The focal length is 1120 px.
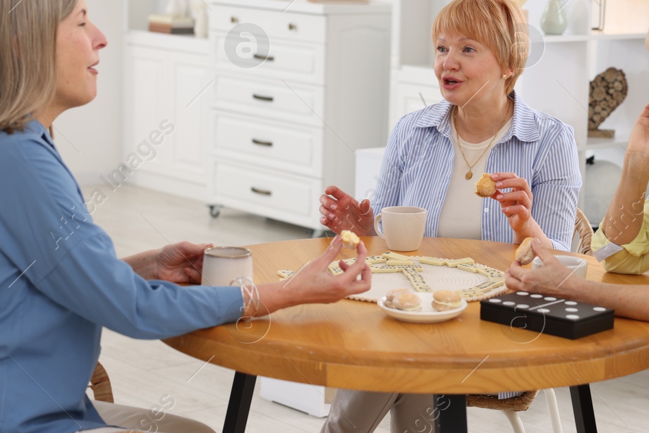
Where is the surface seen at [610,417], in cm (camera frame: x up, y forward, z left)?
(-61, 339, -87)

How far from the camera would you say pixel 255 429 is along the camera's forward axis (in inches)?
129

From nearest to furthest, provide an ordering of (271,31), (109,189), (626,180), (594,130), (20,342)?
1. (20,342)
2. (626,180)
3. (594,130)
4. (271,31)
5. (109,189)

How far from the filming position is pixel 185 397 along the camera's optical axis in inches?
139

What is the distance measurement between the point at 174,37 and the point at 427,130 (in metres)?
4.30

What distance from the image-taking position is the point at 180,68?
6662 mm

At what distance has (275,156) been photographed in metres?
5.77

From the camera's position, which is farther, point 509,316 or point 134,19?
point 134,19

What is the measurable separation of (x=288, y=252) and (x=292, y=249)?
0.03 m

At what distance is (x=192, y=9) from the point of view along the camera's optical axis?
6.95 metres

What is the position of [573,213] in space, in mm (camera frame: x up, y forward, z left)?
(7, 2486, -558)

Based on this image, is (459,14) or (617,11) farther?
(617,11)

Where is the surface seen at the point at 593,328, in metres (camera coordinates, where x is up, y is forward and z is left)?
(-0.17, 1.68, -0.41)

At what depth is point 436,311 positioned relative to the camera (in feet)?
5.72

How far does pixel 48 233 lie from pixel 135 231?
4.20 m

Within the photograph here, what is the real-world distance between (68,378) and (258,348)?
0.30 m

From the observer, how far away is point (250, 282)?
1.78 m

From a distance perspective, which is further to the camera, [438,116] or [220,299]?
[438,116]

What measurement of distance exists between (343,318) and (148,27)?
220 inches

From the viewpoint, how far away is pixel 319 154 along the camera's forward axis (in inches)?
218

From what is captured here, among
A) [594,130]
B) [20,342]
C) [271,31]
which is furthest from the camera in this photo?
[271,31]

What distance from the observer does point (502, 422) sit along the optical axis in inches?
134

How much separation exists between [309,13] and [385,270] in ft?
11.5
